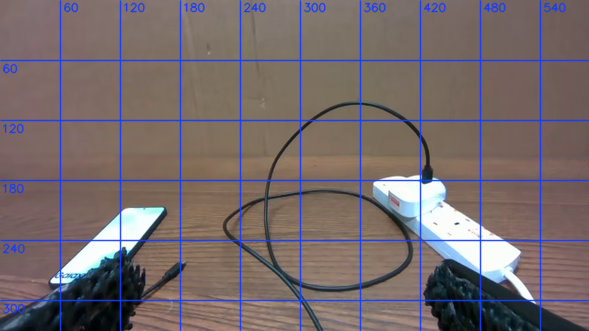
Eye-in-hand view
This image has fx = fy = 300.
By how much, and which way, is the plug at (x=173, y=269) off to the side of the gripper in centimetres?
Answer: 14.3 to the left
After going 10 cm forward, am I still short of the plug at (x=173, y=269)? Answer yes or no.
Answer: Yes
